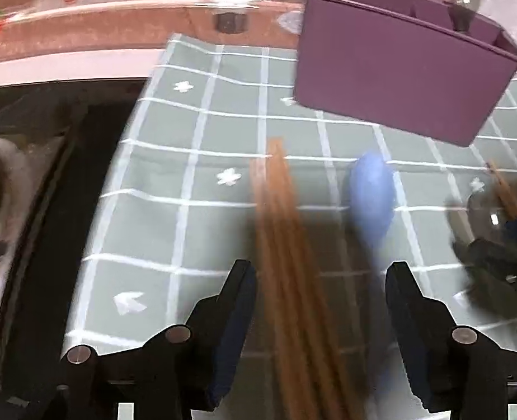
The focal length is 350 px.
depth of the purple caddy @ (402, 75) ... 23.7 cm.
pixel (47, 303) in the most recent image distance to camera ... 16.7 cm.
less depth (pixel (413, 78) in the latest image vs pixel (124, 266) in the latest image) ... Pixel (124, 266) in the latest image.
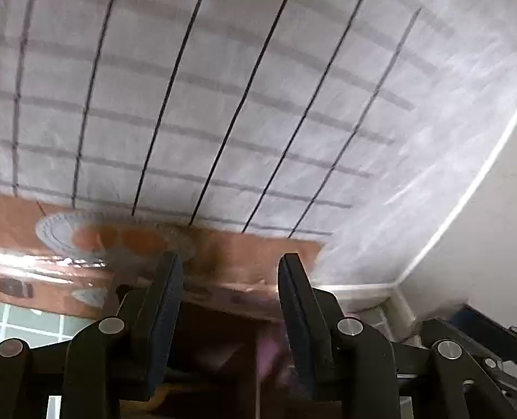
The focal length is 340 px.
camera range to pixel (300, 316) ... 8.7 cm.
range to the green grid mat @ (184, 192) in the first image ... 22.3 cm.
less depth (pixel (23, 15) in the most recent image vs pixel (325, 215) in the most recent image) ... Pixel (23, 15) in the most recent image.
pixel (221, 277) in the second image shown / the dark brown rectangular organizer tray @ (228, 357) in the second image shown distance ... 8.7 cm.
